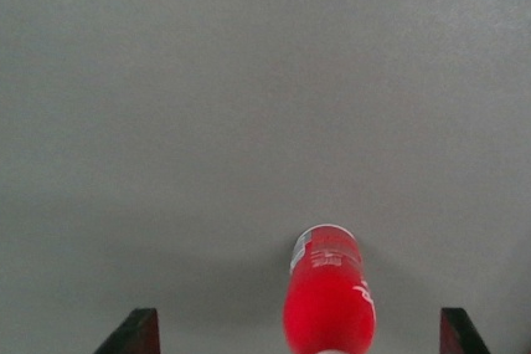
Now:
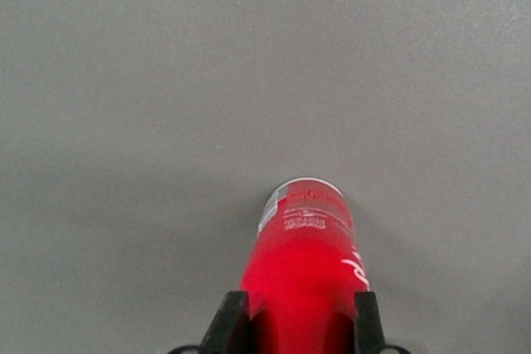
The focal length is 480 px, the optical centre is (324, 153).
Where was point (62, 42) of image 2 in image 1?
[136, 130]
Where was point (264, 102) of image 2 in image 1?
[291, 167]
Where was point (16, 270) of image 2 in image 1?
[101, 307]
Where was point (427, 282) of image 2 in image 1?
[424, 299]
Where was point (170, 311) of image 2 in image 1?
[223, 333]
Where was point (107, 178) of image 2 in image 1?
[171, 231]
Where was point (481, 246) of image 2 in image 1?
[465, 269]
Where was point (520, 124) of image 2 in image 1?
[488, 173]
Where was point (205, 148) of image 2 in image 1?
[247, 204]
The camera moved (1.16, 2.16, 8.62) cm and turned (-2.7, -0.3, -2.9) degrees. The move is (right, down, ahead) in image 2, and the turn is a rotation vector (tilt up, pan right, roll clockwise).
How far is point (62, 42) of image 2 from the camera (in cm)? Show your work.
Same point in image 1: (136, 130)
Lens distortion: small
Without the rotation = (136, 130) rotated by (2.7, 0.3, 2.9) degrees = (140, 98)
Parallax in x = 140 − 62 = 78 px
Pixels from centre = 140 − 324 = -184 px
Depth = (focal length × move right − pixels from centre × move ahead) / parallax = (480 × 1.16 − (-184) × 8.62) / 78 = (556.8 − (-1586.08)) / 78 = 2142.88 / 78 = 27.5 cm
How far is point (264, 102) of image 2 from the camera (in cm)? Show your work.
Same point in image 1: (291, 167)
Lens distortion: small
Without the rotation = (291, 167) rotated by (2.7, 0.3, 2.9) degrees = (293, 143)
Parallax in y = 143 − 102 = 41 px
Pixels from centre = 143 − 153 = -10 px
Depth = (focal length × move down − pixels from centre × move ahead) / parallax = (480 × 2.16 − (-10) × 8.62) / 41 = (1036.8 − (-86.2)) / 41 = 1123 / 41 = 27.4 cm
